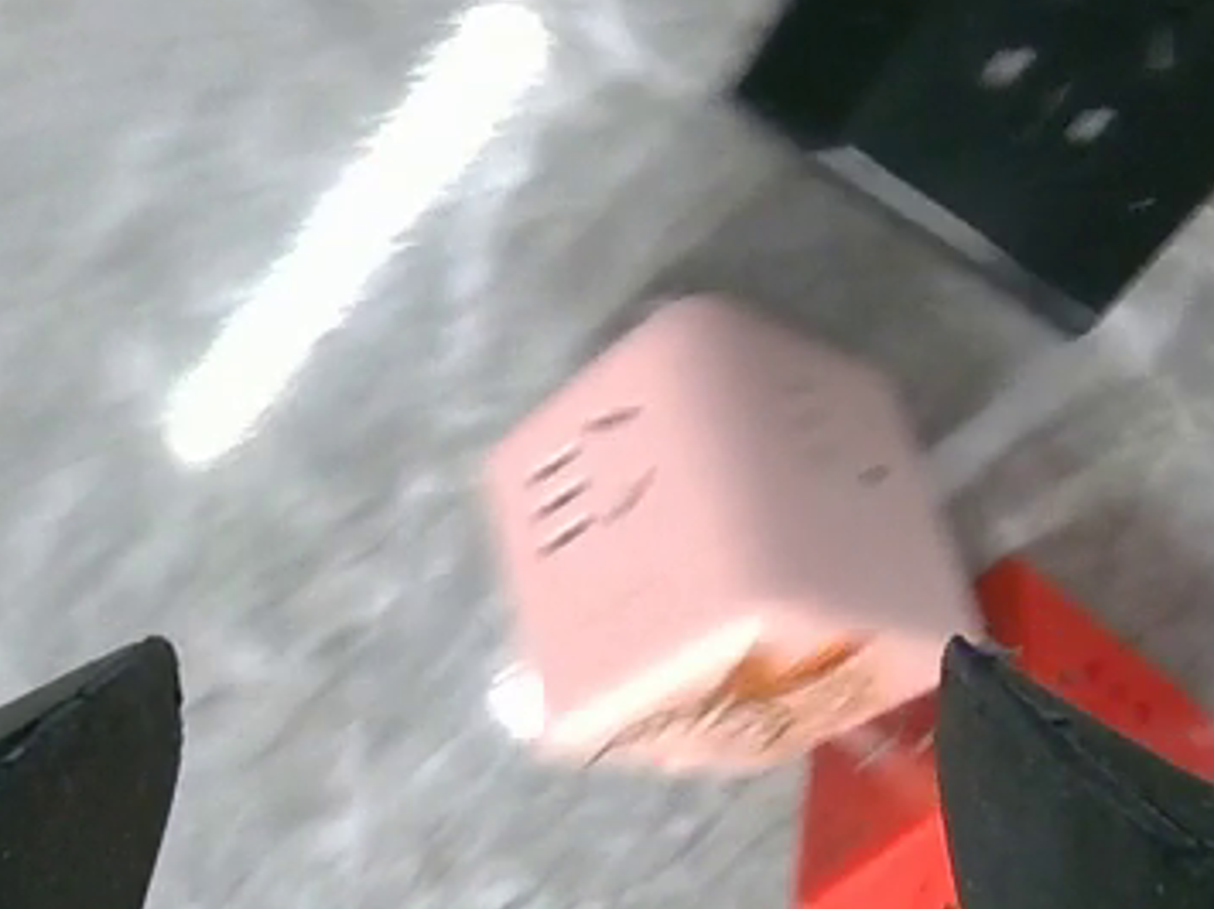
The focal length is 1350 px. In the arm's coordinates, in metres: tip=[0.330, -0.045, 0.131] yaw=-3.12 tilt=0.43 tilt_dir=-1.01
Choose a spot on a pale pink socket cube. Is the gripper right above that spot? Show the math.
Pale pink socket cube: at (733, 579)
Where the gripper would land: (655, 449)
Gap right in the picture ≈ 0.015 m
Gap up in the picture ≈ -0.010 m
Picture right, in the arm's axes = (cos(yaw), sin(yaw)) = (cos(-3.12), sin(-3.12)) = (-1.000, -0.022)
Picture up, in the arm's axes = (-sin(yaw), cos(yaw)) = (0.022, -1.000)
Move = gap right · picture right + gap up · picture up = 0.015 · (-1.000, -0.022) + (-0.010) · (0.022, -1.000) = (-0.015, 0.010) m
Target = tip + move = (0.330, -0.045) + (-0.015, 0.010) = (0.315, -0.035) m
Distance to move = √((-0.015)² + 0.010²) = 0.018 m
Lined up (within 0.02 m)? 0.018 < 0.02, so yes
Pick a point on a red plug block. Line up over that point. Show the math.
Red plug block: at (880, 897)
Where the gripper would land: (655, 449)
Gap right in the picture ≈ 0.041 m
Gap up in the picture ≈ -0.084 m
Picture right, in the arm's axes = (cos(yaw), sin(yaw)) = (cos(-3.12), sin(-3.12)) = (-1.000, -0.022)
Picture up, in the arm's axes = (-sin(yaw), cos(yaw)) = (0.022, -1.000)
Move = gap right · picture right + gap up · picture up = 0.041 · (-1.000, -0.022) + (-0.084) · (0.022, -1.000) = (-0.043, 0.083) m
Target = tip + move = (0.330, -0.045) + (-0.043, 0.083) = (0.287, 0.038) m
Distance to move = √((-0.043)² + 0.083²) = 0.093 m
Lined up before the move (within 0.02 m)? 0.093 ≥ 0.02, so no
